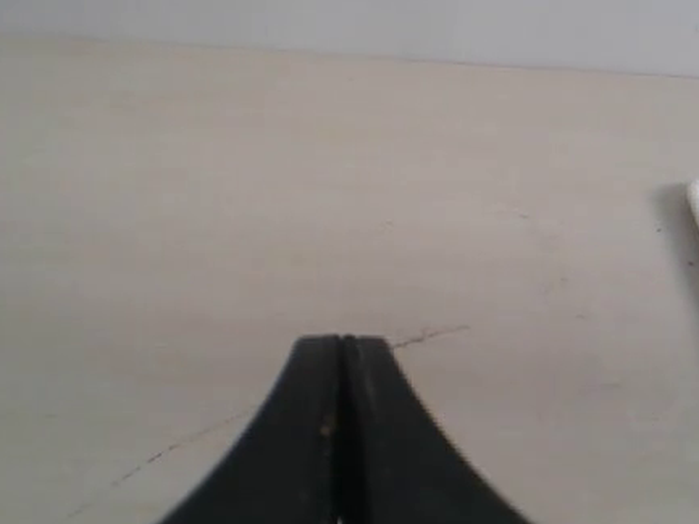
Query: Camera-to-spot at (468, 105) range? Report lengths in m.
Result: 0.606
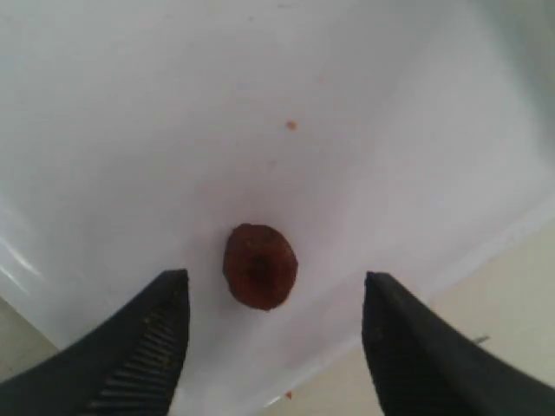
Query: Camera-to-spot at (56, 158) range? Report lengths in m.
Result: 0.133
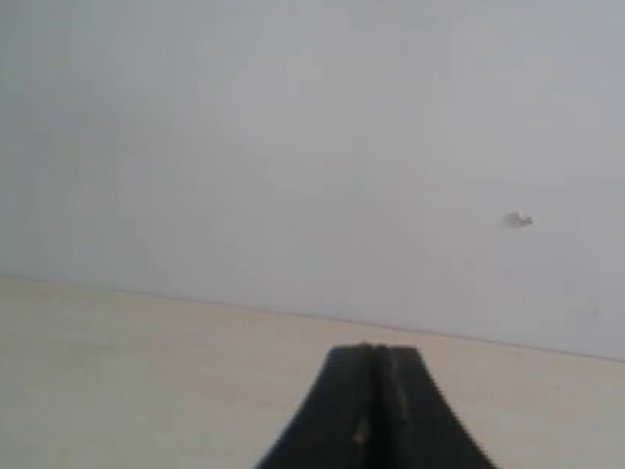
Query: Camera-to-spot at (588, 36) range? Report lengths in m.
Result: 0.609
